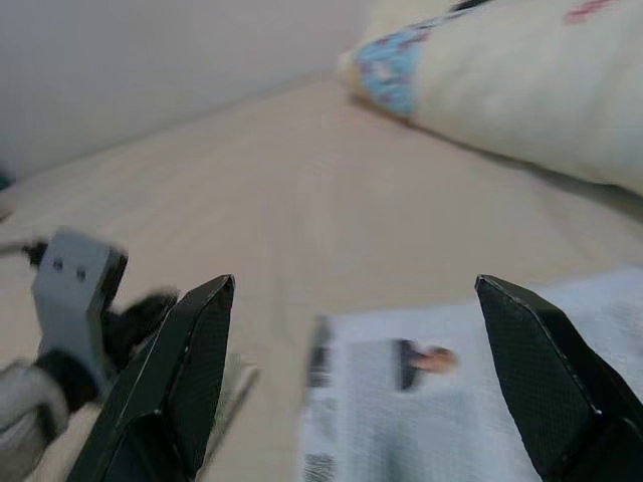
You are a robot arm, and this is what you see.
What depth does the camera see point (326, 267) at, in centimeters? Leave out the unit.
39.8
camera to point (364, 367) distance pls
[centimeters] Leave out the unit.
26.3
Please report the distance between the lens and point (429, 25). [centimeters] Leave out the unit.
50.4
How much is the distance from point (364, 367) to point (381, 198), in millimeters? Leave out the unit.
233
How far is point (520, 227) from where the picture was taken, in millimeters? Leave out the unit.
330
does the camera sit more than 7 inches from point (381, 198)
yes
